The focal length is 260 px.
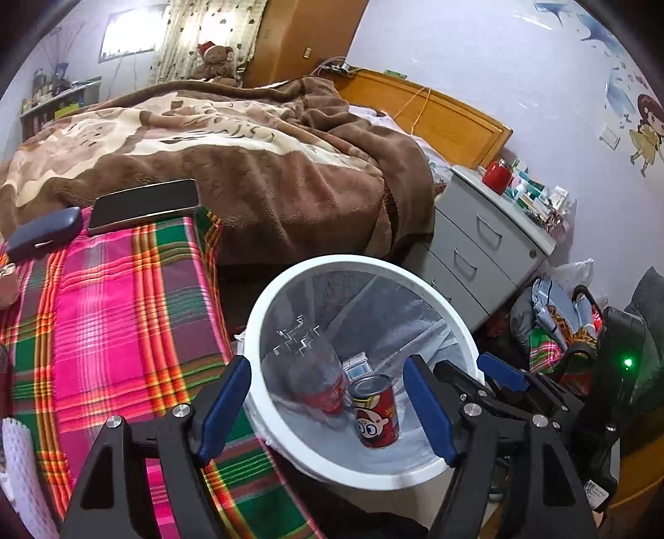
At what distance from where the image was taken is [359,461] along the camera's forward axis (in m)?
0.203

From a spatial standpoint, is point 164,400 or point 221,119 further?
point 221,119

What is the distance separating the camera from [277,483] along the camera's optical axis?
5.13 inches

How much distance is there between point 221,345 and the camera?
0.186 meters

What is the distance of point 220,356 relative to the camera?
0.178m

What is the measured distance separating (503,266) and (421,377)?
724mm

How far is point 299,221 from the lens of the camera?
1.818ft

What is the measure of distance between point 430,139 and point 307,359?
120.7cm

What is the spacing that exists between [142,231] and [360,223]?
53.3 cm

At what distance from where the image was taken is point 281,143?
1.821ft

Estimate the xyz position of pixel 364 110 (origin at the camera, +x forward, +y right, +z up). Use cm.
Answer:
(110.2, 18.4, 95.5)

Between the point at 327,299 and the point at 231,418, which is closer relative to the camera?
the point at 231,418

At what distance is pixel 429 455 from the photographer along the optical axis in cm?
18.1

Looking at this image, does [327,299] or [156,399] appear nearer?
[156,399]

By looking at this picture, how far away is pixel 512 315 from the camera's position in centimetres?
45.8

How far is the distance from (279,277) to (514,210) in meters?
0.708

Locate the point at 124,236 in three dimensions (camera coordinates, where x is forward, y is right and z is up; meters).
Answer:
(0.213, -0.229, 0.060)

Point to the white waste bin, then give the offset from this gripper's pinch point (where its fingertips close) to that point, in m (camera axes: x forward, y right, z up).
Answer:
(394, 477), offset (0.012, 0.046, -0.098)
